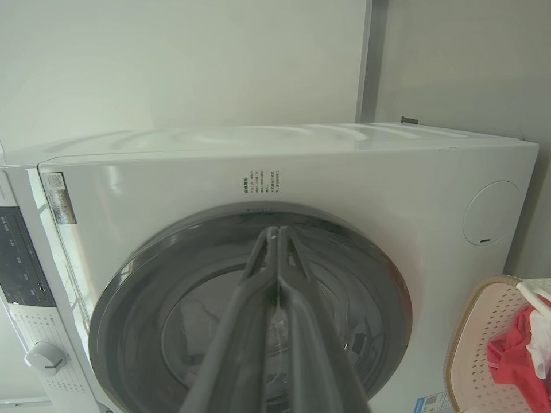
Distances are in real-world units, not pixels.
est. distance the spot at pixel column 62, row 54 to the spot at pixel column 371, row 335 - 107.4 centimetres
the spot at pixel column 62, row 54 depth (from camera) - 83.9 centimetres
distance from camera to the spot at pixel column 59, row 86 - 86.4 centimetres
the spot at pixel column 371, row 335 range from camera - 45.2 centimetres
closer to camera (the spot at pixel column 42, row 16 vs the spot at pixel column 523, row 34) - the spot at pixel column 523, row 34
